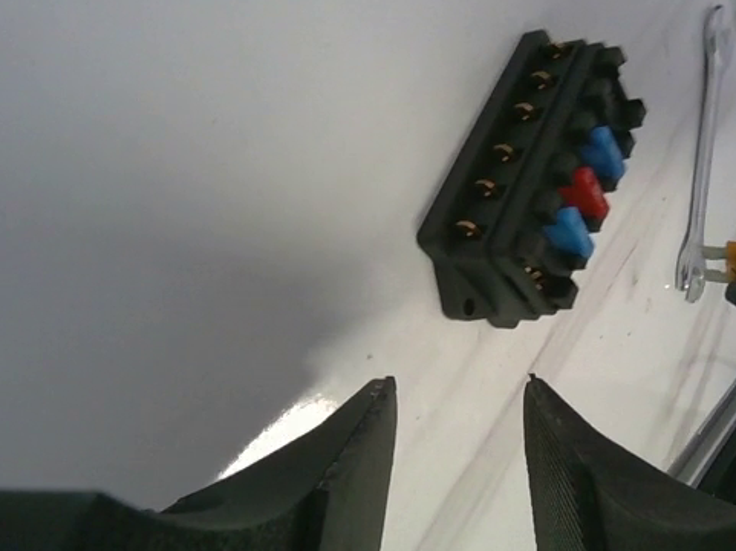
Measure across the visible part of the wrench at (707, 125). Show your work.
Real size ≈ 17.5 cm
Opposite edges: (688, 302), (721, 7)
Size in the image = √((721 − 688)² + (302 − 7)²) = 297 px
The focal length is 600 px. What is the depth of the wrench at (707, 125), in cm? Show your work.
Depth = focal length × real size ÷ size in the image = 600 × 17.5 ÷ 297 = 35.4 cm
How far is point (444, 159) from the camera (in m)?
0.184
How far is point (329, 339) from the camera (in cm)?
15.7
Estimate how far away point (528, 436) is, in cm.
13.3
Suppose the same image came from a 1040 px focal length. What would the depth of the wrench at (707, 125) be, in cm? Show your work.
Depth = focal length × real size ÷ size in the image = 1040 × 17.5 ÷ 297 = 61.3 cm
